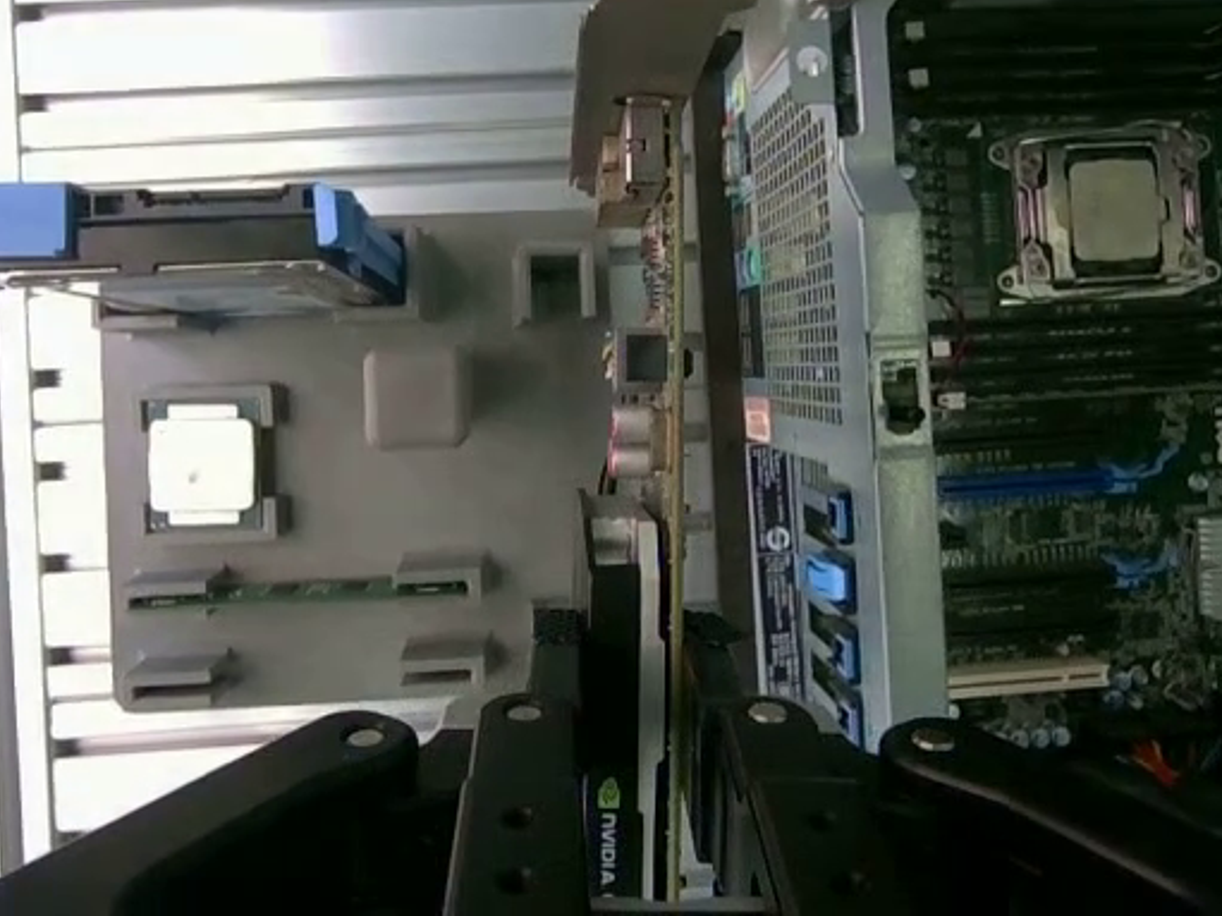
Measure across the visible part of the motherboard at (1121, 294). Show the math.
Real size ≈ 31.3 cm
Edge pixels: (1121, 8), (1121, 730)
Size in the image = 730 - 8 = 722 px
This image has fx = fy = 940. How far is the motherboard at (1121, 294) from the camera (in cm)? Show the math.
Distance from the camera = focal length × real size / size in the image = 940 × 31.3 / 722 = 40.8 cm
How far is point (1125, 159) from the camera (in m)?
0.408
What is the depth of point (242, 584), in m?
0.400
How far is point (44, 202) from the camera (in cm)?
25.2
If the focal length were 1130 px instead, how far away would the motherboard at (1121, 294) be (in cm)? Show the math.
Distance from the camera = focal length × real size / size in the image = 1130 × 31.3 / 722 = 49.0 cm
